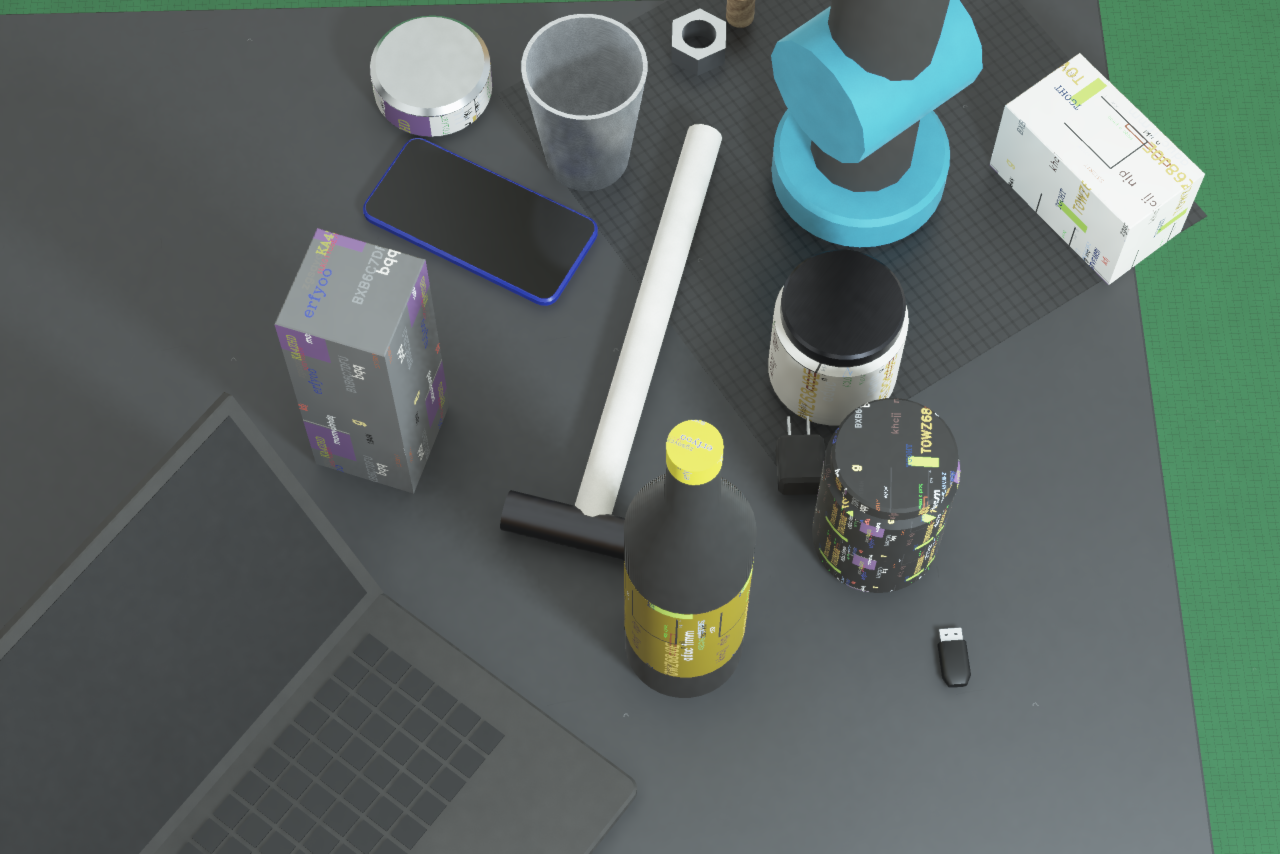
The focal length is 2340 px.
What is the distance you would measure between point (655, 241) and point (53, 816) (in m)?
0.555

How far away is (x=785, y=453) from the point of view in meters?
1.533

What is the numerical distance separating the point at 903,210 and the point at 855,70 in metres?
0.155

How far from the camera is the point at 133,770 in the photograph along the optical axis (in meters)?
1.402

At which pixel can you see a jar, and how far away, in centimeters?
[885,495], 140.4 centimeters

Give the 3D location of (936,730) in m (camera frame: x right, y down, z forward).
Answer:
(0.187, 0.192, 1.479)

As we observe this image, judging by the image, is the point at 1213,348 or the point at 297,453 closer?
the point at 297,453

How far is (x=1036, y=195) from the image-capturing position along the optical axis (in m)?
1.624

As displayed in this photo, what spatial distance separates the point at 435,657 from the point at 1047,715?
390 mm

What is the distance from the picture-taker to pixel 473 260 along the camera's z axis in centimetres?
161.3

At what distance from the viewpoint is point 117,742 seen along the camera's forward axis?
1.387 m

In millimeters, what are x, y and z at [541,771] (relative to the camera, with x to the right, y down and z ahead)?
(-61, 214, 1454)

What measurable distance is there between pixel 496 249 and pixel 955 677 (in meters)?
0.432

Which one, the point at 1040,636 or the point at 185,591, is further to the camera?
the point at 1040,636

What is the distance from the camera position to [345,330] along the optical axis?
1.373 metres

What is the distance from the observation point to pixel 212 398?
1.577m

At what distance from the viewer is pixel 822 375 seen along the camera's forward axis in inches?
59.04

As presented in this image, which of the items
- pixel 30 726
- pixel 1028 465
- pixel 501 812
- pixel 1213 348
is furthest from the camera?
pixel 1213 348
